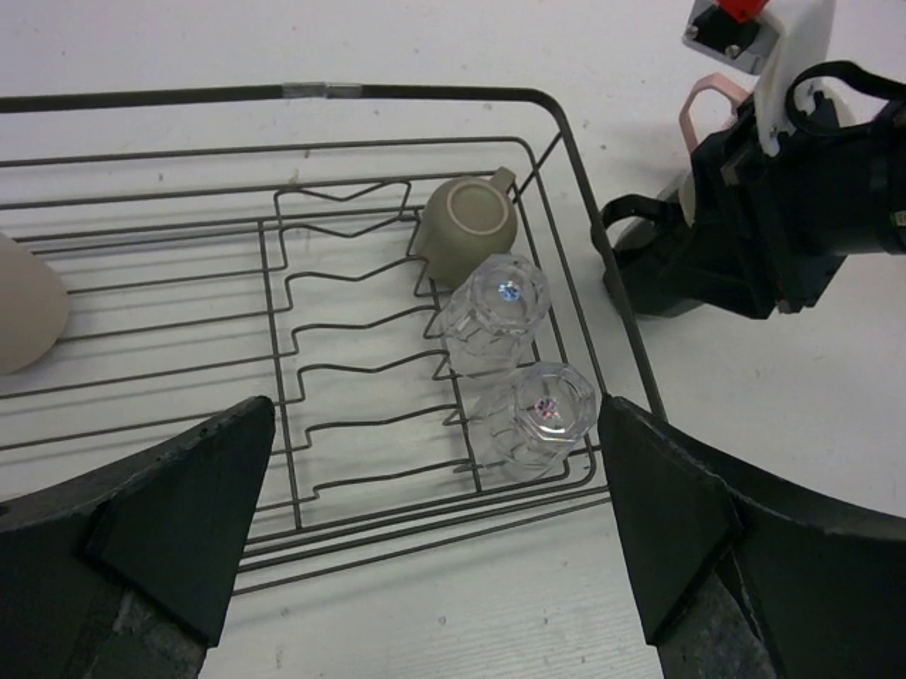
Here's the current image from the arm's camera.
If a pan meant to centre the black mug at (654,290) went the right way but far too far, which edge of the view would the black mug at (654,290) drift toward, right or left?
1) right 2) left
2
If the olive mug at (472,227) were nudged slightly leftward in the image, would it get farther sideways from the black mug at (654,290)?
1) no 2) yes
2
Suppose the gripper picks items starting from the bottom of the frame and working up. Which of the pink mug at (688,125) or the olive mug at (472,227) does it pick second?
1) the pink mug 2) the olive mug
1
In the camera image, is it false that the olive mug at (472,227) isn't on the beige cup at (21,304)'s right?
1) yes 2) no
1
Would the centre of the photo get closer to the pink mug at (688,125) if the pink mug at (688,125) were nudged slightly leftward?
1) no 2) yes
2
